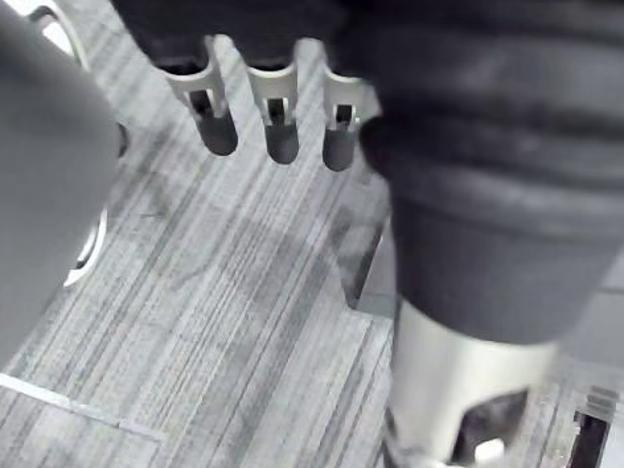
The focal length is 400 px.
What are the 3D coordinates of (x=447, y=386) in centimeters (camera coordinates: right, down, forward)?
(2.4, 2.7, 7.0)

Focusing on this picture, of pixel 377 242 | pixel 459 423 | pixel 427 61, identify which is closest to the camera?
pixel 427 61

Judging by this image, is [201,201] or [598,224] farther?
[201,201]

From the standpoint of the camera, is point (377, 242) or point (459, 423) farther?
point (377, 242)

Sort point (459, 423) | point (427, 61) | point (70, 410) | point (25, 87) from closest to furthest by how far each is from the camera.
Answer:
point (427, 61) < point (459, 423) < point (25, 87) < point (70, 410)

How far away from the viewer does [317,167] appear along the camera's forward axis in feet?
2.097

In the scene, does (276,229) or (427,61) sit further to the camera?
(276,229)

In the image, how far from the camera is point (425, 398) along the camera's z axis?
7.4 cm

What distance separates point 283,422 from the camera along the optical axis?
587 millimetres

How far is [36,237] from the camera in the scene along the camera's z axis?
0.125 m

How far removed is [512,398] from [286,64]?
110 mm

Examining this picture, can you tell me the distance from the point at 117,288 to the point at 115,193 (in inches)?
5.08

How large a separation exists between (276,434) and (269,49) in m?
0.594

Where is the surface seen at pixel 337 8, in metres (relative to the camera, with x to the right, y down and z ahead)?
(0.004, -0.034, 0.060)

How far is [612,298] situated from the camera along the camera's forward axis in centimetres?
24.0

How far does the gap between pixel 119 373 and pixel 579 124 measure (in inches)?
23.68

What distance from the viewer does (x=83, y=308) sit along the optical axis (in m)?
0.534

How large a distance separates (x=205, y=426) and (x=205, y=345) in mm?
108

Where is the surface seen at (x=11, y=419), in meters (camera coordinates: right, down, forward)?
(-0.367, 0.227, 0.506)

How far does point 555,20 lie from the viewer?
43 millimetres

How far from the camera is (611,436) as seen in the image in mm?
685

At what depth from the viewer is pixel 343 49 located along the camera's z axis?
0.061 metres

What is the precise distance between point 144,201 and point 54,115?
460mm
